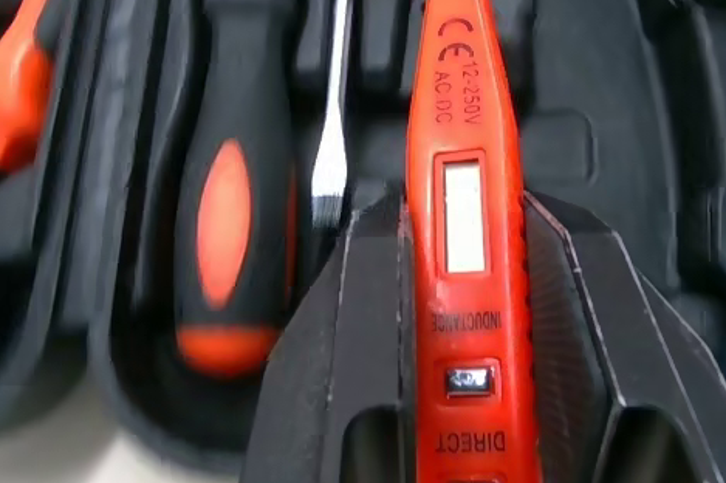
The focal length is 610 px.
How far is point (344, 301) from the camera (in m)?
0.067
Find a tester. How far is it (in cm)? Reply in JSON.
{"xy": [457, 73], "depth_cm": 10.3}
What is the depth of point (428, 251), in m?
0.089
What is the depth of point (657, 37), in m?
0.148
